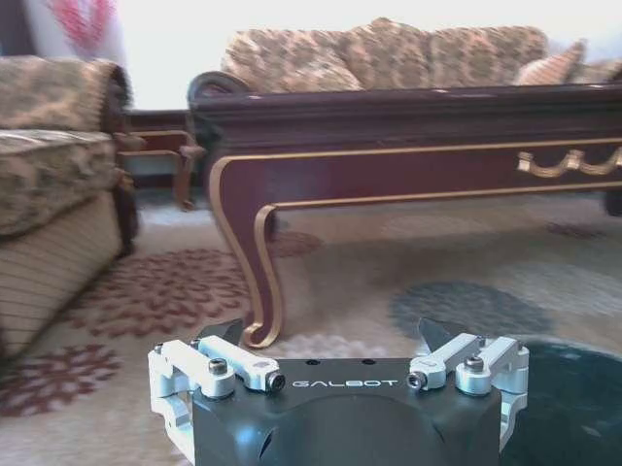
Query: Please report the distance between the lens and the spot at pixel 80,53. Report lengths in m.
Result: around 2.23 metres
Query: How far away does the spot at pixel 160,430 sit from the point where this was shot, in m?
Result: around 0.62 metres
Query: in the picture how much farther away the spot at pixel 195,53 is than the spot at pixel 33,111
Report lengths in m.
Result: around 1.38 metres
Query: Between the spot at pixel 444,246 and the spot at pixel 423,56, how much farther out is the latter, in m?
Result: around 1.00 metres
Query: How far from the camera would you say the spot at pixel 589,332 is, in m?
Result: around 0.83 metres
